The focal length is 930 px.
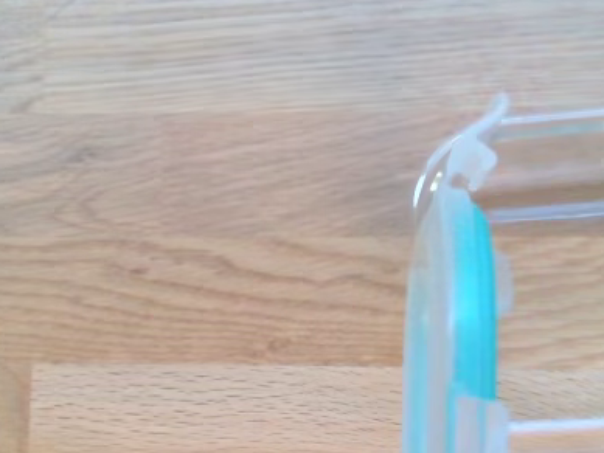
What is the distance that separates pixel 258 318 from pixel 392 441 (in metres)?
0.069

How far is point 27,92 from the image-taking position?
378mm

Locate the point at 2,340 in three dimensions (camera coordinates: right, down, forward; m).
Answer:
(-0.119, 0.045, 0.367)

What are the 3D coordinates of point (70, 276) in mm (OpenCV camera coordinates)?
(-92, 20, 370)

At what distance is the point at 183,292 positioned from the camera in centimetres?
36.8

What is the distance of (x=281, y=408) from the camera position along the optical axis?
1.188 feet

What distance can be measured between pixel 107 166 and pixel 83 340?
0.070 m

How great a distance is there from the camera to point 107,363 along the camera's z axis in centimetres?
36.6

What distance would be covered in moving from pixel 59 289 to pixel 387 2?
176mm

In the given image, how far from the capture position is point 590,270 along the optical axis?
364 mm

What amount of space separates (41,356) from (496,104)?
206mm

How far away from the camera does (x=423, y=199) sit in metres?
0.370

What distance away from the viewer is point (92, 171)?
1.227ft

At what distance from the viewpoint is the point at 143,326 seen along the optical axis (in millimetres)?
367
